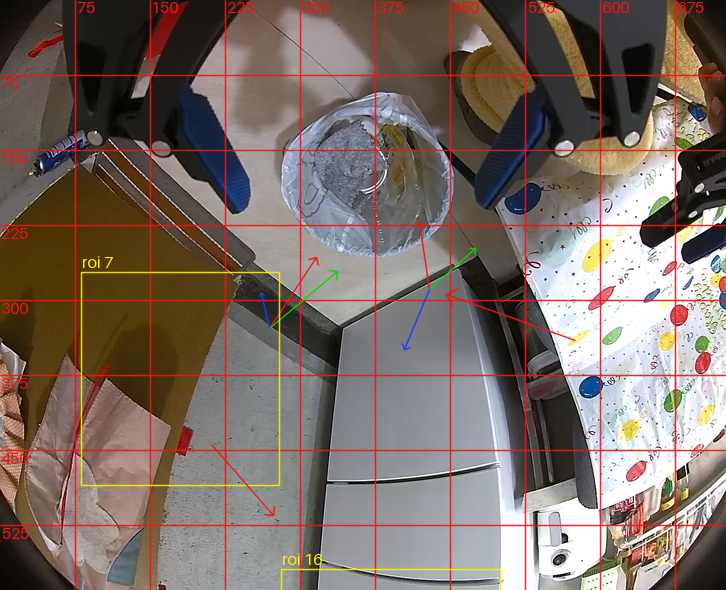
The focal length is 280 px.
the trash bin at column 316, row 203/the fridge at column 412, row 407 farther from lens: the fridge
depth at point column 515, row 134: 69 mm
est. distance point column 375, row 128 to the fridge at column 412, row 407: 661 mm
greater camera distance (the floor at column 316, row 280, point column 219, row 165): the floor at column 316, row 280
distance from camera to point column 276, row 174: 694 mm
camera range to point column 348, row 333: 1043 mm
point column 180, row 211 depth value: 753 mm
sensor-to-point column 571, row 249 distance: 249 mm
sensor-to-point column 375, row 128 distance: 514 mm
